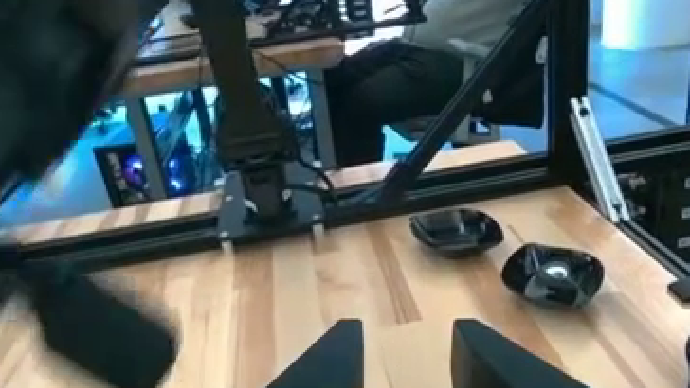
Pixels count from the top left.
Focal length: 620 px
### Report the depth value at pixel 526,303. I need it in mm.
537

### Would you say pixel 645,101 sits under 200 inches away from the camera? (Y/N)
Y

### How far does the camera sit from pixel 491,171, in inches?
30.9

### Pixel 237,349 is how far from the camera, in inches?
21.1

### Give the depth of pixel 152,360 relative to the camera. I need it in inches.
6.8

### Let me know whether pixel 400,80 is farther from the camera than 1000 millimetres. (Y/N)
Y

